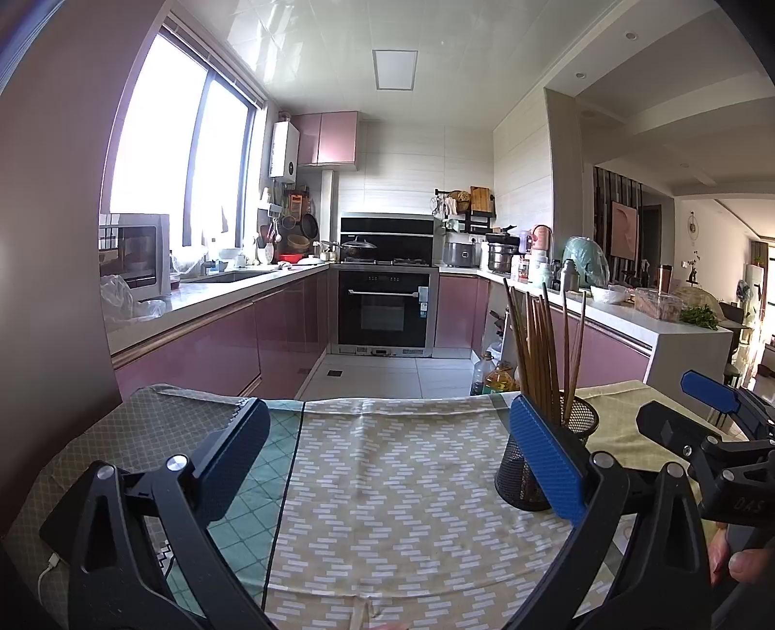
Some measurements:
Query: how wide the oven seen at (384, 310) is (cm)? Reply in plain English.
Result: Side to side, the width of the oven seen at (384, 310) is about 87.3 cm.
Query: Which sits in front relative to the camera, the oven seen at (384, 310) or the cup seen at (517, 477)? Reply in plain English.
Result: Of the oven seen at (384, 310) and the cup seen at (517, 477), the camera is closer to the cup.
